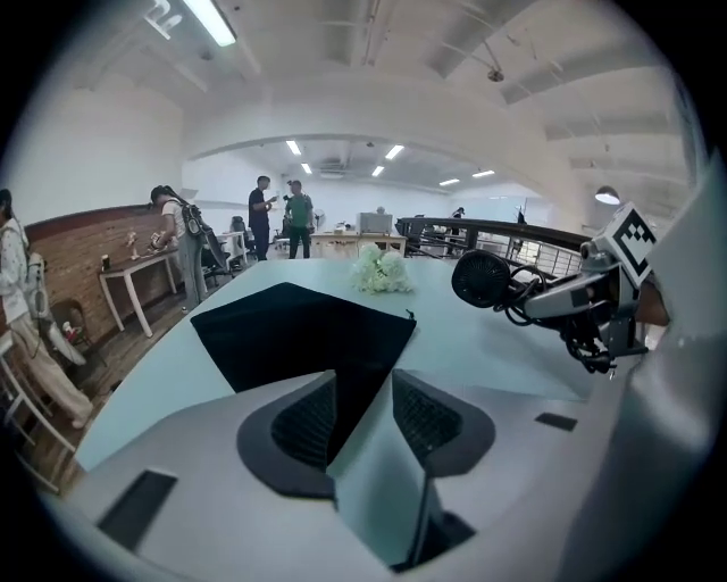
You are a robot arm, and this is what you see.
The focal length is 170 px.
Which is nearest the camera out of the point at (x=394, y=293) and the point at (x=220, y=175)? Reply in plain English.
The point at (x=394, y=293) is the nearer one.
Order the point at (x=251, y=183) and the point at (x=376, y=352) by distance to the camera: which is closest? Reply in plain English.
I'd say the point at (x=376, y=352).
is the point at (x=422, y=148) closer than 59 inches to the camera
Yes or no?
No
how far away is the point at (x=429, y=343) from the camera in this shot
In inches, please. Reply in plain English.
9.6 inches or so.
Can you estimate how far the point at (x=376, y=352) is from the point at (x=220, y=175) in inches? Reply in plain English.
Straight line: 179.2 inches.
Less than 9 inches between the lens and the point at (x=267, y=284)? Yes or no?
No
